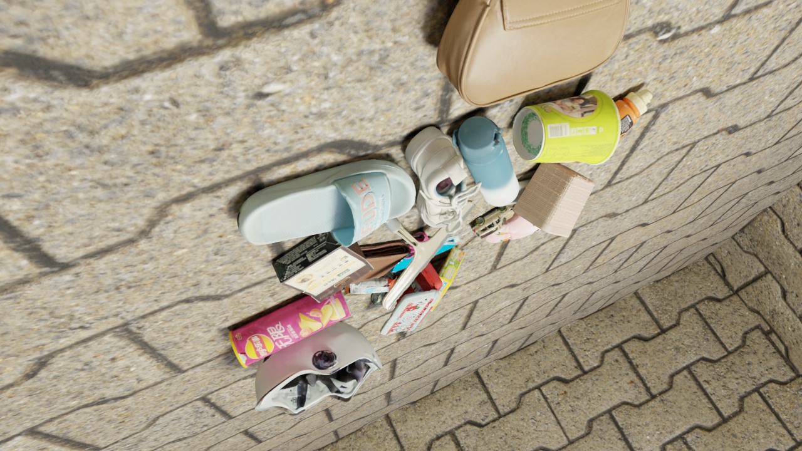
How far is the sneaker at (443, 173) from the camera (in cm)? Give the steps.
Opposite edges: (410, 140), (462, 224)
Physical span parallel to the image plane ≈ 14.4 cm
Apparent span = √((462 - 410)² + (224 - 140)²) = 99 px
Focal length ≈ 570 px
Depth = focal length × physical span / apparent span = 570 × 14.4 / 99 = 82.9 cm
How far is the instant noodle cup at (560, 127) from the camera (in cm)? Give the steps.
Opposite edges: (513, 127), (620, 127)
Physical span parallel to the image plane ≈ 15.8 cm
Apparent span = 620 - 513 = 107 px
Depth = focal length × physical span / apparent span = 570 × 15.8 / 107 = 84.2 cm
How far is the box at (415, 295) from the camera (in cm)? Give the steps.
Opposite edges: (437, 272), (382, 334)
Physical span parallel to the image plane ≈ 17.2 cm
Apparent span = √((437 - 382)² + (334 - 272)²) = 83 px
Depth = focal length × physical span / apparent span = 570 × 17.2 / 83 = 118.1 cm
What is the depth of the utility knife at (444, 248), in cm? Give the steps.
Opposite edges: (390, 270), (459, 239)
Physical span parallel to the image plane ≈ 14.7 cm
Apparent span = √((459 - 390)² + (270 - 239)²) = 76 px
Depth = focal length × physical span / apparent span = 570 × 14.7 / 76 = 110.2 cm
